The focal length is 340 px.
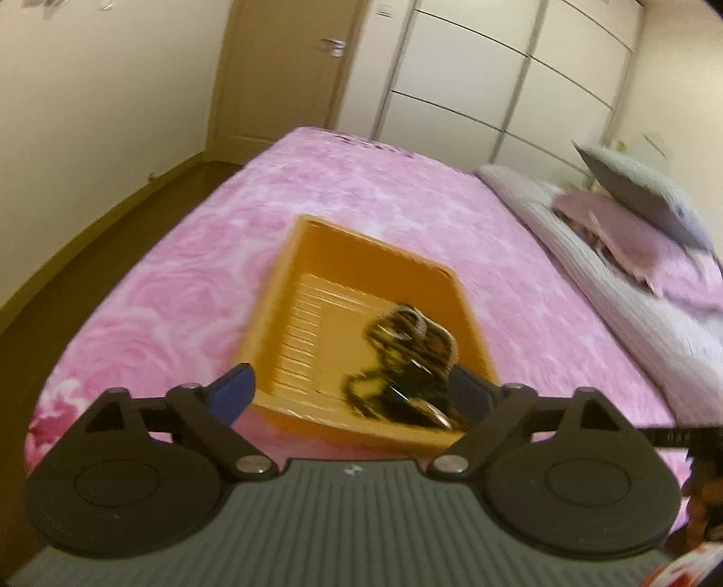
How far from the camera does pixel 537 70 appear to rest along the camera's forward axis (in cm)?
175.4

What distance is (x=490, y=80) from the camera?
1.864m

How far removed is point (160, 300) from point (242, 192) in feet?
1.020

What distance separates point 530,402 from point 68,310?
1.337 m

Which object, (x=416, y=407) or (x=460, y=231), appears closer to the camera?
(x=416, y=407)

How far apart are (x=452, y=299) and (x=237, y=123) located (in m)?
2.209

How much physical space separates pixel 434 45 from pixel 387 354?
7.364ft

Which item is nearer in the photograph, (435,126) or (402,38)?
(402,38)

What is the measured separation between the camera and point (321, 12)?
1607 mm

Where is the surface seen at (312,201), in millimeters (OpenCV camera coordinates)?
(-78, -158, 615)

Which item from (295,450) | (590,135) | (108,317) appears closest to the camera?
(295,450)

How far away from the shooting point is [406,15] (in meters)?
1.617

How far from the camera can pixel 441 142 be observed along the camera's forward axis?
7.036ft

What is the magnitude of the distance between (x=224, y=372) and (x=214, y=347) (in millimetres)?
30

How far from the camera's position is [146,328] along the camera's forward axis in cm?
25.7

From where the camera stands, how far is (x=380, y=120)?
2.069 m

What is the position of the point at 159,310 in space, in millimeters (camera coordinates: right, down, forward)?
(-183, 23, 282)

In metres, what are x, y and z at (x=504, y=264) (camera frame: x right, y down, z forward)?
(0.322, -0.046, 0.675)

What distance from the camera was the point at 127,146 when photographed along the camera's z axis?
3.995ft

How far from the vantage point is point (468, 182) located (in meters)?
1.217

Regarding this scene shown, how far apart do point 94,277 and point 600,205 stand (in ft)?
5.697

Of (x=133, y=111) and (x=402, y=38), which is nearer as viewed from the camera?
(x=133, y=111)

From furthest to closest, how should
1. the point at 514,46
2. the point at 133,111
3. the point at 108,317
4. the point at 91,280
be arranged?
the point at 514,46, the point at 133,111, the point at 91,280, the point at 108,317
